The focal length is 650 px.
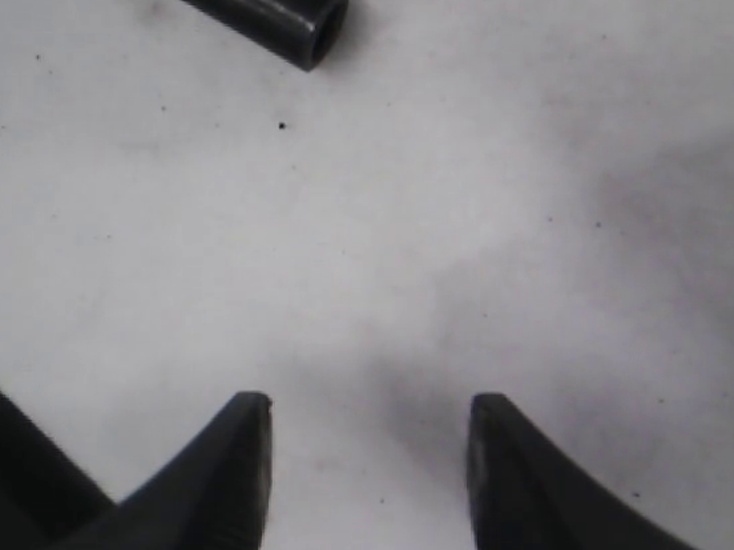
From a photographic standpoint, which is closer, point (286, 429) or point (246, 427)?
point (246, 427)

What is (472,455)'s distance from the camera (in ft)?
0.38

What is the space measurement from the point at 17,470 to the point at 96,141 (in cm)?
10.7

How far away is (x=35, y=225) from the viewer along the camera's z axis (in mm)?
174

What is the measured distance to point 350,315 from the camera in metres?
0.16

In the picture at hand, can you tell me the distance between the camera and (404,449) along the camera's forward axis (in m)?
0.17

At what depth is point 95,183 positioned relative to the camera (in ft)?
0.54

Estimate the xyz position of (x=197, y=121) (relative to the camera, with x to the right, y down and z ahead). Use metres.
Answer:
(-0.040, -0.036, 0.152)

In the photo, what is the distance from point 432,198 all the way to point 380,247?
0.02 m

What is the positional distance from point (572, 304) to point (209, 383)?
98 millimetres

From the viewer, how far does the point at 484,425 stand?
4.23 inches

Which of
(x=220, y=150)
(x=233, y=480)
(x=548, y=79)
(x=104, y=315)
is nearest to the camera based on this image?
(x=233, y=480)

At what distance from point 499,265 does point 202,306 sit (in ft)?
0.25

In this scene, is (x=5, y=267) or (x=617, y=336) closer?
(x=617, y=336)

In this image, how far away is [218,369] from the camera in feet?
0.58

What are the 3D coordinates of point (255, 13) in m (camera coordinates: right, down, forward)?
(-0.021, -0.050, 0.124)

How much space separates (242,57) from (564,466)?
0.11 meters

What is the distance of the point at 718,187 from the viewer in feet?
0.43

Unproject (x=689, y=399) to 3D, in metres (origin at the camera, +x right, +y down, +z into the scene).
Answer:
(0.073, 0.028, 0.150)

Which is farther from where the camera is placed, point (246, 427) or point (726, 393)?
point (726, 393)

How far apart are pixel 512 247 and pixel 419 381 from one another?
0.140ft

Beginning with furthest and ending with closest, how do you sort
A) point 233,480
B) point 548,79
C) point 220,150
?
1. point 220,150
2. point 548,79
3. point 233,480

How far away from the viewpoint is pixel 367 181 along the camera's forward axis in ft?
0.48
